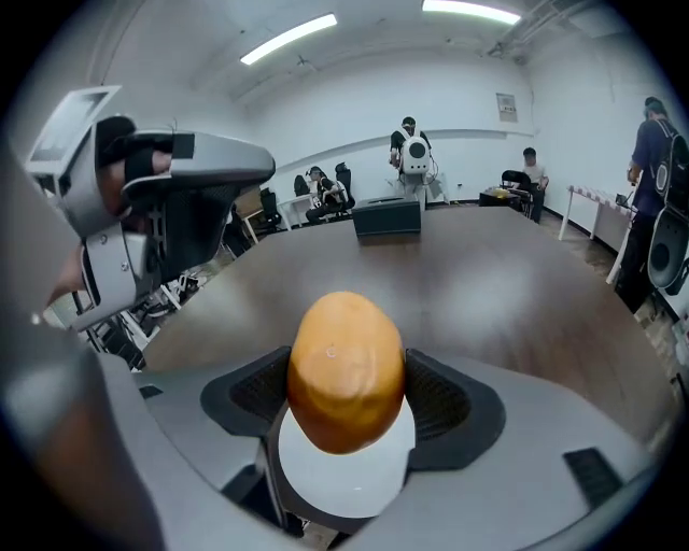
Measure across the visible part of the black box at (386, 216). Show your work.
Physical span ≈ 21.5 cm
Opposite edges: (353, 218), (420, 214)
Apparent span = √((420 - 353)² + (218 - 214)²) = 67 px
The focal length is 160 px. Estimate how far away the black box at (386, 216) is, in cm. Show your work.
Depth = focal length · physical span / apparent span = 160 · 21.5 / 67 = 51.3 cm
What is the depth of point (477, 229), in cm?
41.5
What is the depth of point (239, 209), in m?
4.115
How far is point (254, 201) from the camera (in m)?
4.035
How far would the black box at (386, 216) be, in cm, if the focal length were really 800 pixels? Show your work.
Depth = focal length · physical span / apparent span = 800 · 21.5 / 67 = 256.7 cm
